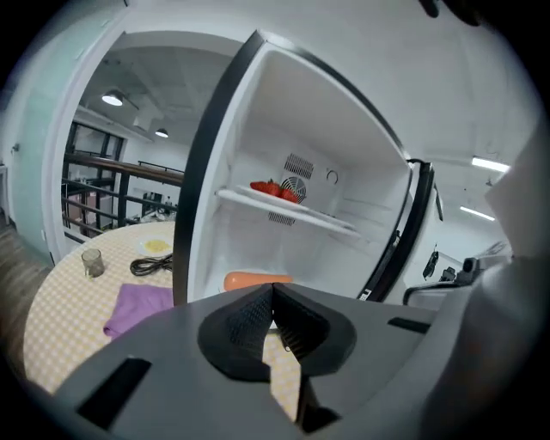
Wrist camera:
Could you tell me how far apart point (x=257, y=123) and the orange sausage-like food located at (x=255, y=279) really are? Answer in inches. A rough figure will do. Reply in plain English.
Answer: roughly 14 inches
